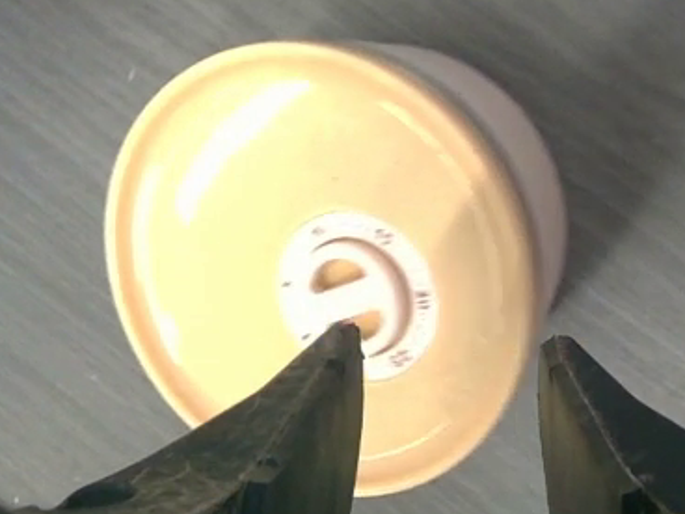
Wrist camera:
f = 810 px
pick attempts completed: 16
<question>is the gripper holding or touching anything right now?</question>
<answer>it doesn't look like it's gripping anything, as its fingers are open over the round container.</answer>
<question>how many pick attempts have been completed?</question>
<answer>16 pick attempts</answer>
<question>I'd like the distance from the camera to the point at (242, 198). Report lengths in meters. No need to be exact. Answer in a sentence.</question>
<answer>The camera's distance to the point at (242, 198) comes out to 0.20 m.</answer>
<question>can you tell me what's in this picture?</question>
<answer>a round container with a shiny yellow-orange lid and a white dial in it sits on a grey wood-grain surface, with two dark gripper fingers reaching in from the bottom.</answer>
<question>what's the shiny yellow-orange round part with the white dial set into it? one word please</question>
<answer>lid</answer>
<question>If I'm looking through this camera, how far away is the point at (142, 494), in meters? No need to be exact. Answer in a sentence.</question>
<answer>The camera is separated from the point at (142, 494) by 0.08 m.</answer>
